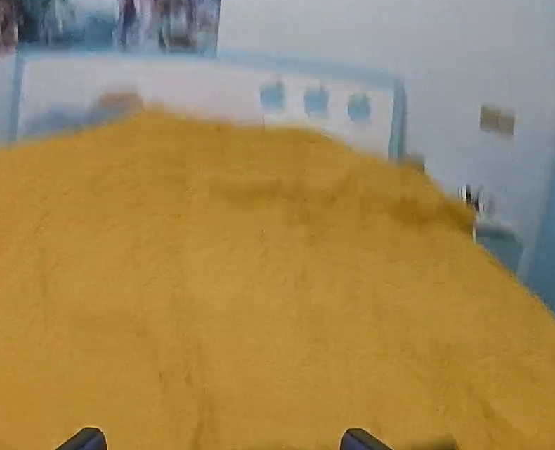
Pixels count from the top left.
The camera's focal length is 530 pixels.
the spot at (123, 55) or the spot at (552, 389) farther away: the spot at (123, 55)
the spot at (120, 431)-to-spot at (428, 270) depth gap: 58.5 centimetres
viewer distance to the spot at (152, 163): 146.1 centimetres
farther of the spot at (93, 230) and the spot at (421, 102): the spot at (421, 102)
the spot at (152, 163) / the spot at (123, 55) distance: 73.3 centimetres
